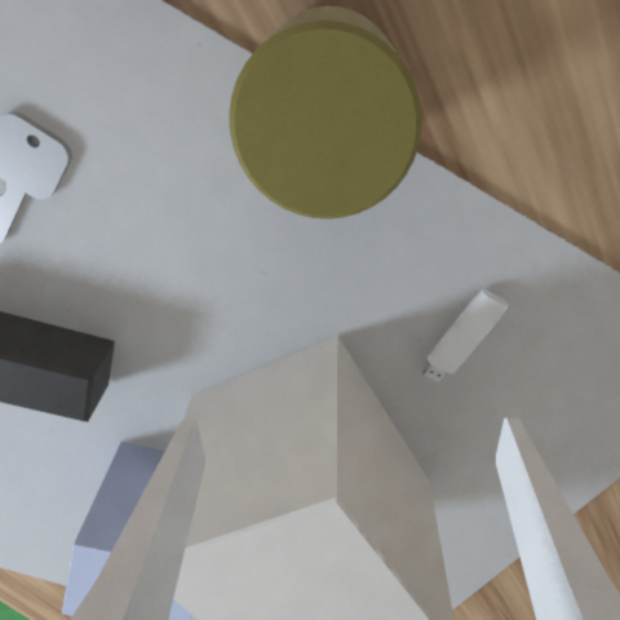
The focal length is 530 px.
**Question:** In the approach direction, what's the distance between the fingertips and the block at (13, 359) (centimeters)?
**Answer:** 5

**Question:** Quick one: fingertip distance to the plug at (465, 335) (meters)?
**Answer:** 0.09

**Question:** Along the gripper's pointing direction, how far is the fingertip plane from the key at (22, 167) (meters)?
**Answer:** 0.07

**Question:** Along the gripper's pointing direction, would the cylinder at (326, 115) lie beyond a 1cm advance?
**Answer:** Yes.

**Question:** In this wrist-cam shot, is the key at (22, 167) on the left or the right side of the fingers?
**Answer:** left

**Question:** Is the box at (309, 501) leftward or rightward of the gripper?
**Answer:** left

